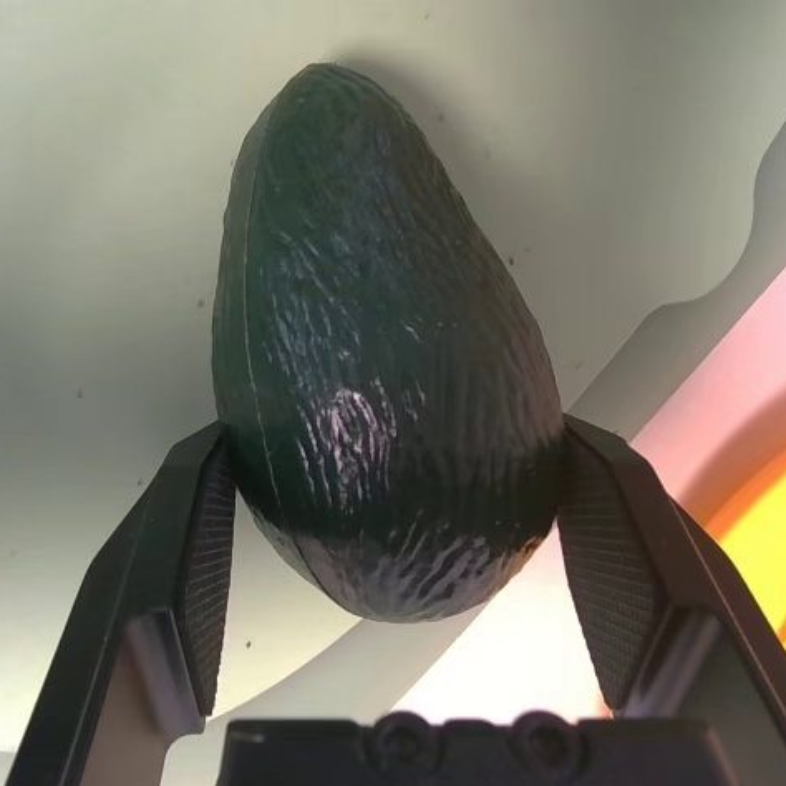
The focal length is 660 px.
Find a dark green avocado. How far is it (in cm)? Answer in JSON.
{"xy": [385, 385], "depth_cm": 9.4}
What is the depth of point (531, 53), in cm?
13.5
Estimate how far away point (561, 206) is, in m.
0.146
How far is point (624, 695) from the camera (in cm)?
9.0
